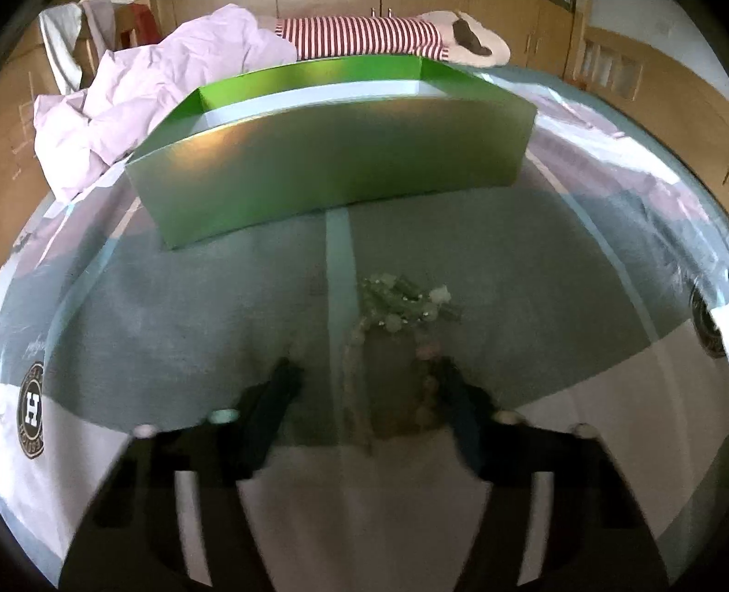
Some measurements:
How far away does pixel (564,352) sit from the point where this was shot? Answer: Around 11.8 cm
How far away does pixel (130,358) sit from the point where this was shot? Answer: Around 11.5 cm
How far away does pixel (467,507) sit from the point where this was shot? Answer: Around 8.2 cm
